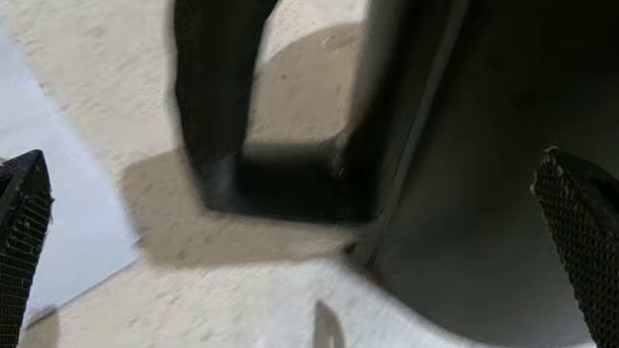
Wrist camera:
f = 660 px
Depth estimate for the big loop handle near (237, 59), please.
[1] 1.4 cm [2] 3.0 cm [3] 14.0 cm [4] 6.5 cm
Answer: [3]
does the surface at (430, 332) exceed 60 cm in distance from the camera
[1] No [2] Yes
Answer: [1]
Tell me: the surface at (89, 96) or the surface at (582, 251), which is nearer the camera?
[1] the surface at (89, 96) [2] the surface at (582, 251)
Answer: [2]
